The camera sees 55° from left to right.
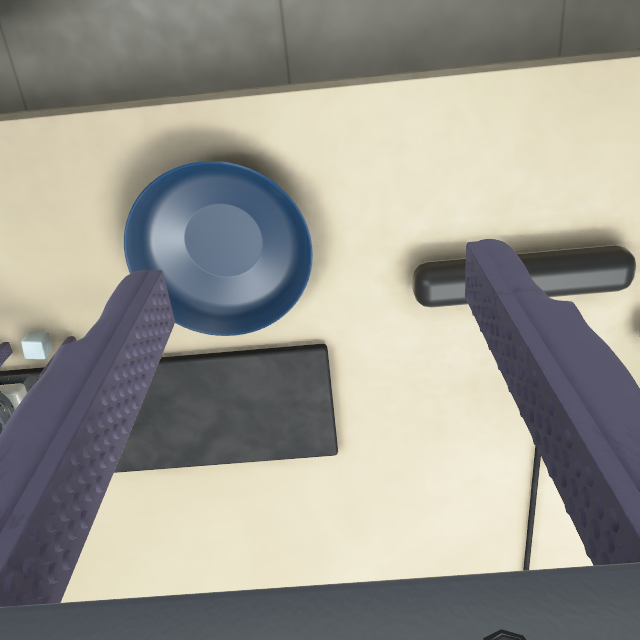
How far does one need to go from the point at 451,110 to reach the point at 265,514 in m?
0.670

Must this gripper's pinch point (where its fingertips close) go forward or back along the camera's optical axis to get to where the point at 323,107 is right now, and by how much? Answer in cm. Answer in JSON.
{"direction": "forward", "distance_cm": 51.9}

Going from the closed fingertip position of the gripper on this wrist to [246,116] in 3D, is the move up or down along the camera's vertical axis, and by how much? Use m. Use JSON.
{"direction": "up", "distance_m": 0.219}

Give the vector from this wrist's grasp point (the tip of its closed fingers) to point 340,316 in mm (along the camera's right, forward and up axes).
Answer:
(28, 647, -5)

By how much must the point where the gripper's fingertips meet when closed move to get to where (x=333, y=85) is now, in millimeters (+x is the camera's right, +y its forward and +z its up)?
(16, 519, 253)

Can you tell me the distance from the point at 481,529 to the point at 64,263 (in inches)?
29.91

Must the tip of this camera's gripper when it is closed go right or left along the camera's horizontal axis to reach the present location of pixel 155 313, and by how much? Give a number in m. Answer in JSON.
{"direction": "left", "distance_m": 0.040}

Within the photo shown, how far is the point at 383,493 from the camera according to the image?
3.182 ft

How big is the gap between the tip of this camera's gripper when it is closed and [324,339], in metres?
0.665

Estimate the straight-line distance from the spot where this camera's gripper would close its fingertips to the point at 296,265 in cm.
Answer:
58.8

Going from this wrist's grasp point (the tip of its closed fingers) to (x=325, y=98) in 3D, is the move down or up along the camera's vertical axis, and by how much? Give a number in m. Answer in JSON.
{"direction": "up", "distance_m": 0.236}

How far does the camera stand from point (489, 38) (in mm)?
1329

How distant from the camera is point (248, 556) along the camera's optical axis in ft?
3.403

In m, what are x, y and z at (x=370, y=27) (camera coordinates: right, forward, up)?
(0.109, 1.317, 0.629)

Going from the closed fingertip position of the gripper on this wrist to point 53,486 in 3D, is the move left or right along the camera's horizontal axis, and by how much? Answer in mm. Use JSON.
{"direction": "left", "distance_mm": 40}

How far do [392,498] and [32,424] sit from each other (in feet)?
3.029

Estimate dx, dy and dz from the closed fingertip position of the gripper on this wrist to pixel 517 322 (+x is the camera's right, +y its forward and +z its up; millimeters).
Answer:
(41, -45, -11)

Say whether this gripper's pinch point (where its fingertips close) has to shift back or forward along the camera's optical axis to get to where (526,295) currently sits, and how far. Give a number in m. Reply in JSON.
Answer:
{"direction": "back", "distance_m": 0.037}

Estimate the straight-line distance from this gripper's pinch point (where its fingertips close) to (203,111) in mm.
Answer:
580

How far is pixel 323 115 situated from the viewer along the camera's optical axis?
691 millimetres
